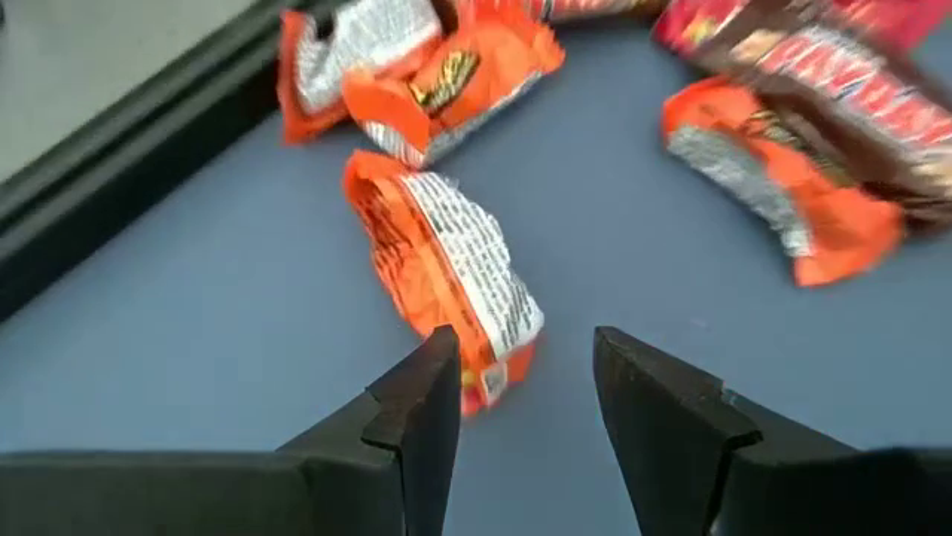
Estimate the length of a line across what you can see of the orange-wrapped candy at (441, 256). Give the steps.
True span ≈ 7.3 cm
Edge pixels: (393, 158), (506, 386)
Span in pixels = √((506 - 393)² + (386 - 158)²) = 254 px
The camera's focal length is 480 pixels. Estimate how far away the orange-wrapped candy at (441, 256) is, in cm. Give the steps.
Depth = focal length · true span / span in pixels = 480 · 7.3 / 254 = 13.8 cm
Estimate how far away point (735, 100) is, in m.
0.146
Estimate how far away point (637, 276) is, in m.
0.144
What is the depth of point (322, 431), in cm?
6.3
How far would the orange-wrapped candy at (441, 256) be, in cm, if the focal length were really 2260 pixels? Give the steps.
Depth = focal length · true span / span in pixels = 2260 · 7.3 / 254 = 65.0 cm
